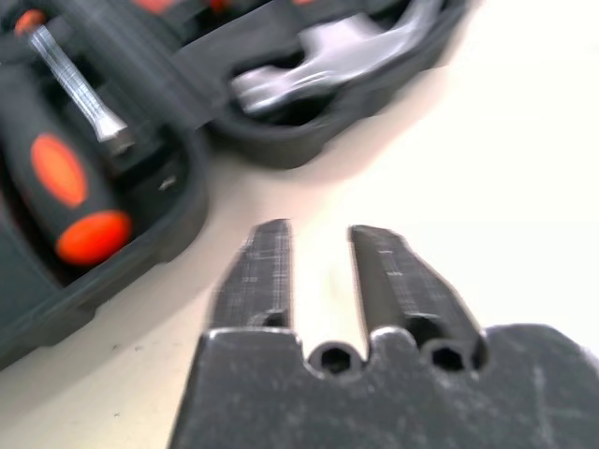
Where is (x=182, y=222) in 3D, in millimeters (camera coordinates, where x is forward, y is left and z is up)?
(118, 36, 0)

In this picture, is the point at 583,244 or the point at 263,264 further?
the point at 583,244

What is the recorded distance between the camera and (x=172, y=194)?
0.14m

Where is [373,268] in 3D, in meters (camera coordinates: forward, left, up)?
(0.086, -0.018, -0.011)

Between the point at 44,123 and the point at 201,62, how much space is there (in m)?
0.07

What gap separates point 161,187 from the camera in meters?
0.14

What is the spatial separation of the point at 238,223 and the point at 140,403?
0.07 m

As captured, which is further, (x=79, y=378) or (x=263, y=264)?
(x=79, y=378)

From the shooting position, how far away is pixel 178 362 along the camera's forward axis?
12.4cm

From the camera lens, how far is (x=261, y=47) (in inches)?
6.41

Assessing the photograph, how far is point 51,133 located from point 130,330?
0.262ft

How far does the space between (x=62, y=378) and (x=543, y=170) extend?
0.20 m

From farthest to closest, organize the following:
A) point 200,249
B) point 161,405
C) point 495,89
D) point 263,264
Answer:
point 495,89 > point 200,249 > point 161,405 > point 263,264

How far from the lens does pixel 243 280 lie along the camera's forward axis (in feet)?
0.24

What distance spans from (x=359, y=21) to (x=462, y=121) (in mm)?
64

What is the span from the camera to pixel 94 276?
0.357 feet

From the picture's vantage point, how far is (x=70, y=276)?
12.0cm

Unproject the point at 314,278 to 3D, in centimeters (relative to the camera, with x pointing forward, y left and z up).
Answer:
(13.5, -0.7, -2.1)

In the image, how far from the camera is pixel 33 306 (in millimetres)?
109

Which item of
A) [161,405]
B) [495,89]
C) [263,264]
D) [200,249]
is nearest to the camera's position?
[263,264]

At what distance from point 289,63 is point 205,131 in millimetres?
49

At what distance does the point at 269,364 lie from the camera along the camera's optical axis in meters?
0.06

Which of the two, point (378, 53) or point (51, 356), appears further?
point (378, 53)
